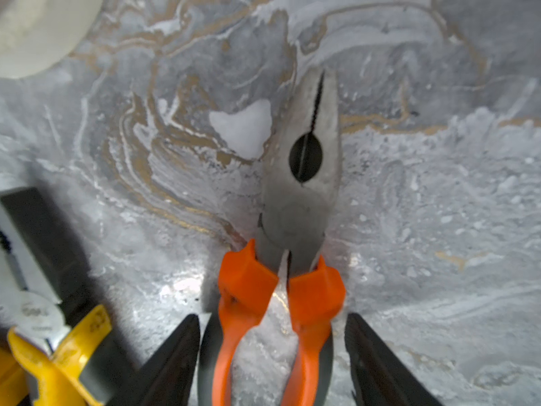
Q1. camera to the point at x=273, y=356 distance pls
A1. The point at x=273, y=356 sits about 111 mm away.

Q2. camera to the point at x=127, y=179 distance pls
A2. The point at x=127, y=179 sits about 86 mm away.

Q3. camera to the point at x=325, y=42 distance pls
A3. The point at x=325, y=42 sits about 71 mm away.

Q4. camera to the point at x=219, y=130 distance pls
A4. The point at x=219, y=130 sits about 80 mm away.

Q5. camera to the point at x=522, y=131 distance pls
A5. The point at x=522, y=131 sits about 76 mm away.

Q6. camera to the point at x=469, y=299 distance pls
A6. The point at x=469, y=299 sits about 97 mm away.

